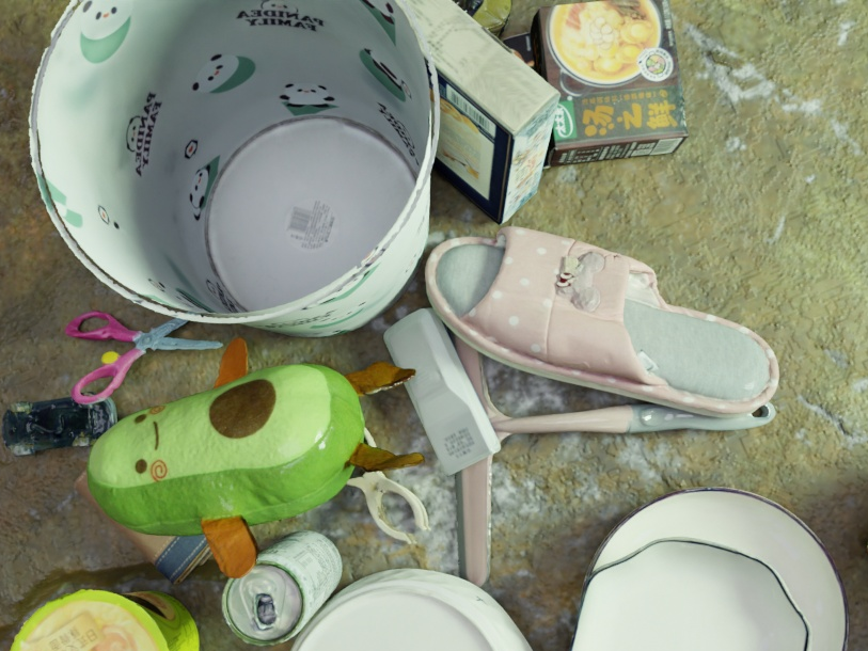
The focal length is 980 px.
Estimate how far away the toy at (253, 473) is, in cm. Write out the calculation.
Opposite edges: (125, 529), (388, 362)
True span ~ 21.6 cm
Apparent span = sqrt((388 - 125)**2 + (529 - 362)**2) = 312 px
Distance = focal length * true span / apparent span = 980 * 21.6 / 312 = 67.8 cm
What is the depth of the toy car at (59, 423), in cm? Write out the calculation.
Opposite edges: (1, 431), (117, 417)
True span ~ 9.2 cm
Apparent span = sqrt((117 - 1)**2 + (431 - 417)**2) = 117 px
Distance = focal length * true span / apparent span = 980 * 9.2 / 117 = 77.1 cm
